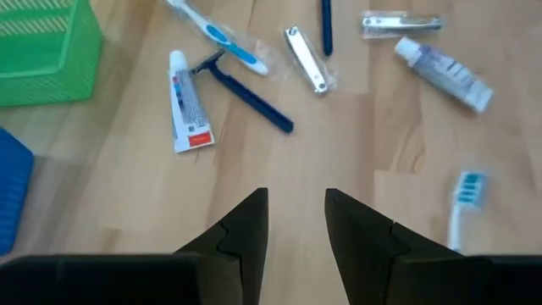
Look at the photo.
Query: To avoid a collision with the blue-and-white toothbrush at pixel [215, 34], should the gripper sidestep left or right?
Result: right
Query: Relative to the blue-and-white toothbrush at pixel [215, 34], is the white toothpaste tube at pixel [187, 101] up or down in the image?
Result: down
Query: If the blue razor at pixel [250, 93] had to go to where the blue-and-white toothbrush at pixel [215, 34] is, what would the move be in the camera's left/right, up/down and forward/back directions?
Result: left 3.9cm; up 6.9cm; forward 2.5cm
